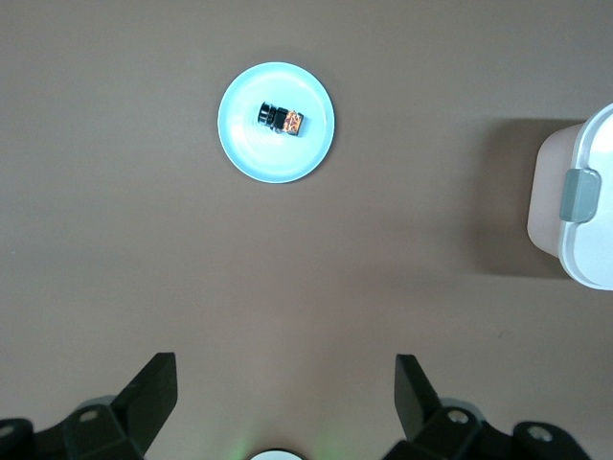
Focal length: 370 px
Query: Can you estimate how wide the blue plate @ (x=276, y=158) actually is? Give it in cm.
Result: Around 18.6 centimetres across.
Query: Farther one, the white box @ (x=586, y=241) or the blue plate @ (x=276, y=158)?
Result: I think the blue plate.
